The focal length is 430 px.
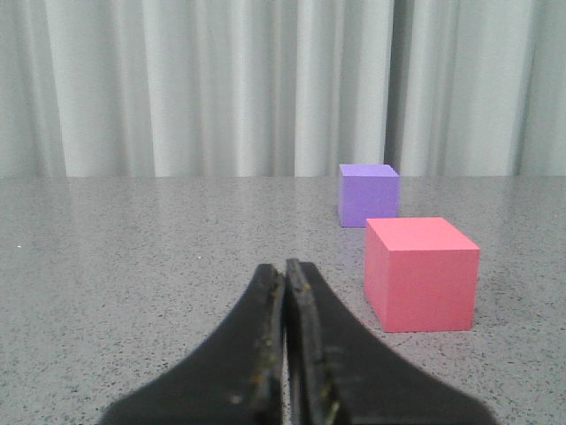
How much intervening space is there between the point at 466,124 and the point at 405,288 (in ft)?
1.70

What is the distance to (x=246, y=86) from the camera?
68.9 centimetres

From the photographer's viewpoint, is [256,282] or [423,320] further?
[423,320]

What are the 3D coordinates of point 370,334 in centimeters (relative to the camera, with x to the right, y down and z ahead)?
(1.5, 2.5, 7.7)

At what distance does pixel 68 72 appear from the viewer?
0.68 m

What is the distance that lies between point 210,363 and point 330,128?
687mm

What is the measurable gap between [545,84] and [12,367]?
0.79 m

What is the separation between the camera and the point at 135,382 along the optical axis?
252mm

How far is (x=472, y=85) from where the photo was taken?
70.3 centimetres

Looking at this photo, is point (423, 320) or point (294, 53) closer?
point (423, 320)

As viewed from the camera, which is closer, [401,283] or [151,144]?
[401,283]

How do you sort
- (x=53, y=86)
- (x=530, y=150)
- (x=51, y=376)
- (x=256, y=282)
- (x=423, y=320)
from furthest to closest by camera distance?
(x=530, y=150)
(x=53, y=86)
(x=423, y=320)
(x=51, y=376)
(x=256, y=282)

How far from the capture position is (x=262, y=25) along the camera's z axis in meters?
0.69

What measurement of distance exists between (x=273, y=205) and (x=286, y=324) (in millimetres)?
462

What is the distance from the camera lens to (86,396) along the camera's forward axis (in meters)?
0.24

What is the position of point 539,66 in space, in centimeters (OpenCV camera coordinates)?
(41.4, -20.4, 70.8)

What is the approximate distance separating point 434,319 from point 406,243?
0.184 feet

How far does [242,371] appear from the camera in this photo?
64 millimetres

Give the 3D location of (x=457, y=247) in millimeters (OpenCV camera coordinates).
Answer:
(114, 36, 285)

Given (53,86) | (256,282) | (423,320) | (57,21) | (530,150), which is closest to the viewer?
(256,282)

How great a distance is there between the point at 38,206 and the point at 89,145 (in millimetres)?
174

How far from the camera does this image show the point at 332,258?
0.41 m

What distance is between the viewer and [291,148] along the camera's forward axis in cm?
74.5
